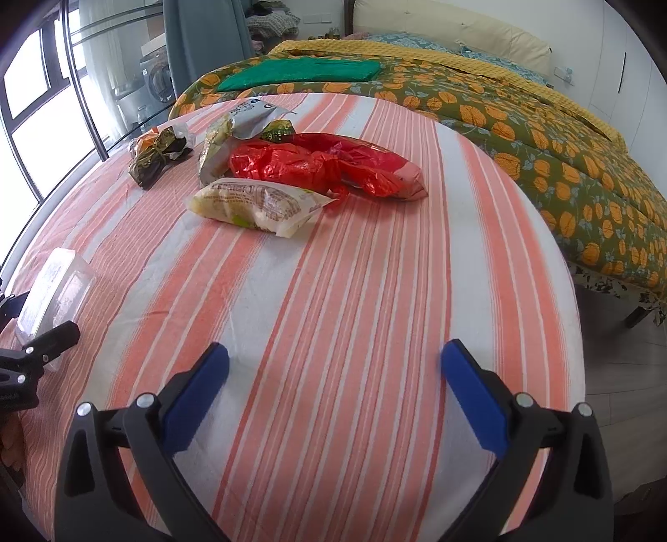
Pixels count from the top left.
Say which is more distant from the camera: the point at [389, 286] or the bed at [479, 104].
the bed at [479, 104]
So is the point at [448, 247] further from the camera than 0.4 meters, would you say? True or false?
false
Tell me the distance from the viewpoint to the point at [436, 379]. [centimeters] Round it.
10 centimeters
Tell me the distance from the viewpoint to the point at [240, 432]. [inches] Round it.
4 inches
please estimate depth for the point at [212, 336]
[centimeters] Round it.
12 centimeters
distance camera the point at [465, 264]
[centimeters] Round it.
14 centimeters
